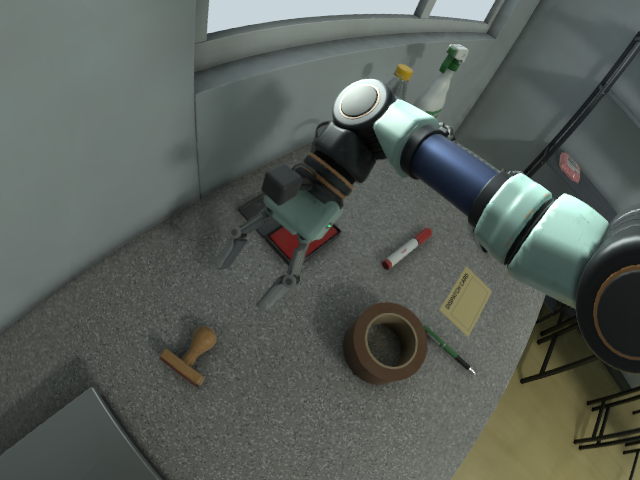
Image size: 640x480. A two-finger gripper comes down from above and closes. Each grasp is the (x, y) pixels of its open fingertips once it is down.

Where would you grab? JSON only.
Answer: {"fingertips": [[400, 241], [413, 257]]}

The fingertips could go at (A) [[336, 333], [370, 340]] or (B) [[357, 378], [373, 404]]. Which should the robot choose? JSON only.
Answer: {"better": "A", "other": "finger_hits_object"}

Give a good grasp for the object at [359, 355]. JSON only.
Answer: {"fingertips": [[390, 360], [404, 385]]}

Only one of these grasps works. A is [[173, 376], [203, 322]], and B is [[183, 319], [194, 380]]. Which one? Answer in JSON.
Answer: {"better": "A", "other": "finger_hits_object"}

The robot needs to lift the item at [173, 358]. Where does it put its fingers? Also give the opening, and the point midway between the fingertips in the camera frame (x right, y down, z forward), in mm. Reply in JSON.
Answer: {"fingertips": [[178, 380], [204, 324]], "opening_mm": 88, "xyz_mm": [-171, 149, 384]}

